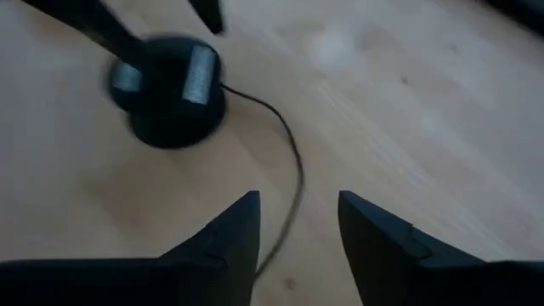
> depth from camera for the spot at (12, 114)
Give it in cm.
Roughly 18.5 centimetres.
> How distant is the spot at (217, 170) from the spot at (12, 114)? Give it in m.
Roughly 0.146 metres.
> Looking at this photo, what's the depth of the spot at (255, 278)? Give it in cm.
Roughly 14.6 centimetres.
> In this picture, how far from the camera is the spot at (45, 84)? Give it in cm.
Roughly 19.9 centimetres.
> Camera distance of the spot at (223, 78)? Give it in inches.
Roughly 8.5 inches.
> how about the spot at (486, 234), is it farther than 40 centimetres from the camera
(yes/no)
No.
